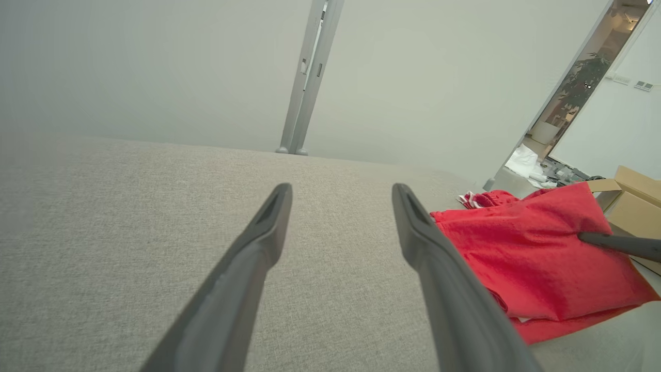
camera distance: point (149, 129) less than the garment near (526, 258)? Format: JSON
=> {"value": false}
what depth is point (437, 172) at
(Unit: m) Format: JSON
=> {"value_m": 0.640}
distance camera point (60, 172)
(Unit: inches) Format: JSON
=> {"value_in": 10.3}
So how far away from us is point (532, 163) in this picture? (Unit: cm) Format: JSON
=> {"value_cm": 243.9}
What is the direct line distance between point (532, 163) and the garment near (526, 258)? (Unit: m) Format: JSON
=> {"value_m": 2.779}
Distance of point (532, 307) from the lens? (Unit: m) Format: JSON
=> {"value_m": 0.269}
